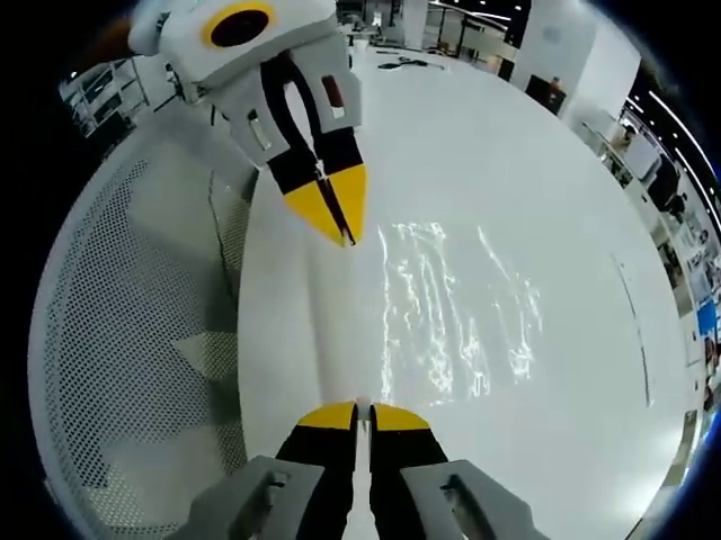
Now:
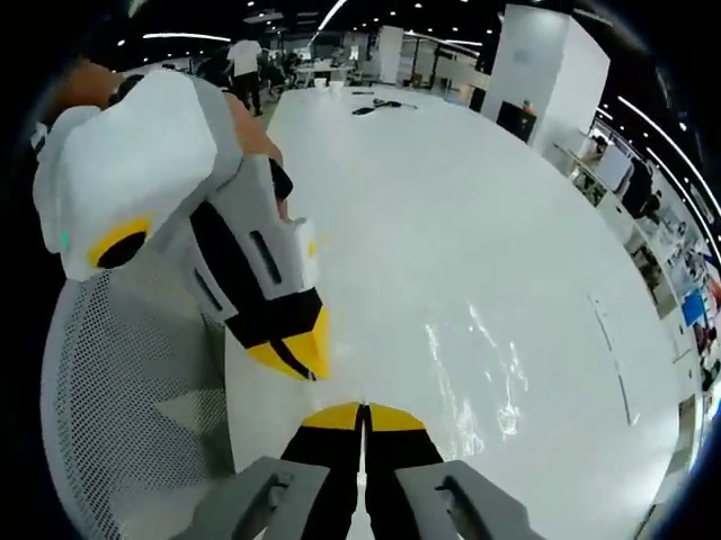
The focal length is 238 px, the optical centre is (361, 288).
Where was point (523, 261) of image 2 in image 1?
[541, 212]
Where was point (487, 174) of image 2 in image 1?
[510, 133]
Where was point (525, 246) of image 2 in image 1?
[544, 200]
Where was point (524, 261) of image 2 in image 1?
[543, 212]
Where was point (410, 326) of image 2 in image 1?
[425, 246]
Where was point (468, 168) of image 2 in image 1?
[491, 124]
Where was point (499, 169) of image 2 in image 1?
[523, 131]
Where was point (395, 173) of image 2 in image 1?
[418, 118]
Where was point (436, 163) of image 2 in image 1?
[460, 115]
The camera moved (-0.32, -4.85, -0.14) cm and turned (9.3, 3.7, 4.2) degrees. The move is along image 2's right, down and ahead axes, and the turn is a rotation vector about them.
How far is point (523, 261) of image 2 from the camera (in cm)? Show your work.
Same point in image 1: (541, 212)
Lens distortion: too large to triangulate
Depth: about 31.6 cm
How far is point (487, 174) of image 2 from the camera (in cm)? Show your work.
Same point in image 1: (510, 133)
Lens distortion: too large to triangulate
Depth: about 47.3 cm
